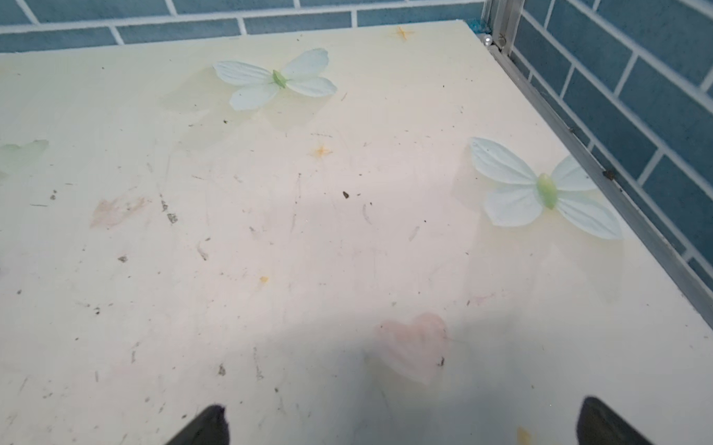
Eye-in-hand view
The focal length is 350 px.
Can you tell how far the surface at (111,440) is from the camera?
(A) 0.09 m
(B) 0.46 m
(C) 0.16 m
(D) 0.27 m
(C)
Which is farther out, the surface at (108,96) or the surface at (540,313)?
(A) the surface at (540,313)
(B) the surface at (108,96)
(B)
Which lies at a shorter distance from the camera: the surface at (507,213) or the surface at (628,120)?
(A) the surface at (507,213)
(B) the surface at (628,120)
(A)
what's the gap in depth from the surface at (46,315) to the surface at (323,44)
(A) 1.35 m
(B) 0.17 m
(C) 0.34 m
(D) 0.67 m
(B)
